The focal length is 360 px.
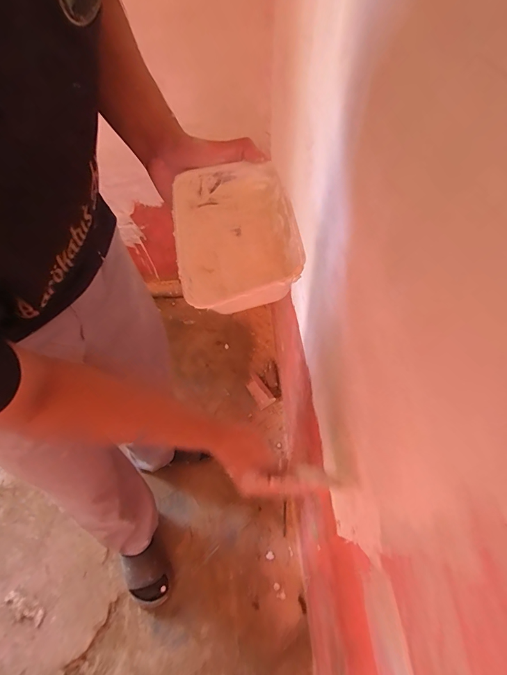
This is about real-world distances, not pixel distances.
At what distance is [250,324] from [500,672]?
1.314 metres

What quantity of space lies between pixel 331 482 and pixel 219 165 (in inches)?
19.94

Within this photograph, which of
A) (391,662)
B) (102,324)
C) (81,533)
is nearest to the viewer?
(391,662)

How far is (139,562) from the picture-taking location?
99.1 centimetres

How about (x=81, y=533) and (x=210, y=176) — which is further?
(x=81, y=533)

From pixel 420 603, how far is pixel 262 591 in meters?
0.846

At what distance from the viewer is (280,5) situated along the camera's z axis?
85.0cm

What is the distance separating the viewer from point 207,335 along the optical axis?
58.72 inches

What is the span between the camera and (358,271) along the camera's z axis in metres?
0.405

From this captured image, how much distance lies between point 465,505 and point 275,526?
960 millimetres

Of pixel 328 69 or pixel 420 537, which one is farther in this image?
pixel 328 69

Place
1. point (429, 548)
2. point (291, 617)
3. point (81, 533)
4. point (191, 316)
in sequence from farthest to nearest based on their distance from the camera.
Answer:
1. point (191, 316)
2. point (81, 533)
3. point (291, 617)
4. point (429, 548)

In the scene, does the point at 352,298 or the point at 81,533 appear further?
the point at 81,533

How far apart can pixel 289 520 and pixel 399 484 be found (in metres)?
0.839

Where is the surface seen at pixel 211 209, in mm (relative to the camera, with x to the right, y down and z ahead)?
(-50, -153, 423)

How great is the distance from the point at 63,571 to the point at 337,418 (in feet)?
3.217

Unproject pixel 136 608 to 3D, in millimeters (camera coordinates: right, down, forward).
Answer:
(-314, 730, 955)

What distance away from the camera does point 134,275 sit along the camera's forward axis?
686 millimetres

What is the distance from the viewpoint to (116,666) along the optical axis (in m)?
0.892

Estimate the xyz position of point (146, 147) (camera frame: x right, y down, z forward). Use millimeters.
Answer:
(-122, -218, 408)

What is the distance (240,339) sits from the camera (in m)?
1.456

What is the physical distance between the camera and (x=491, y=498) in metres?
0.206

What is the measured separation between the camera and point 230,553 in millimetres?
1038
